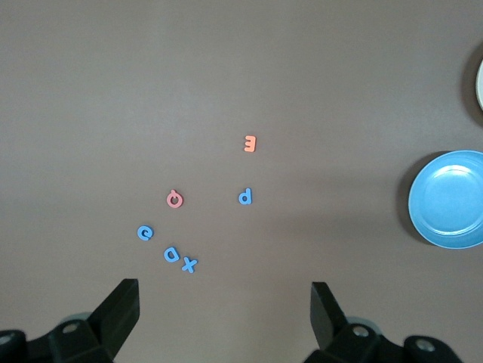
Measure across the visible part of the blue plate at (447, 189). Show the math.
Physical size ≈ 19.0 cm
Edge pixels: (445, 153), (445, 247)
Size in the image = 247 - 153 = 94 px
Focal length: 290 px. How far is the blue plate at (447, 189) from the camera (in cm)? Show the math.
Distance = focal length * physical size / size in the image = 290 * 19.0 / 94 = 58.6 cm
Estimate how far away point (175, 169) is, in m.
0.62
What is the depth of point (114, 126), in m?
0.62
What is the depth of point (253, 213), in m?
0.62
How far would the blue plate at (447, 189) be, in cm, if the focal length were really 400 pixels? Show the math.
Distance = focal length * physical size / size in the image = 400 * 19.0 / 94 = 80.9 cm
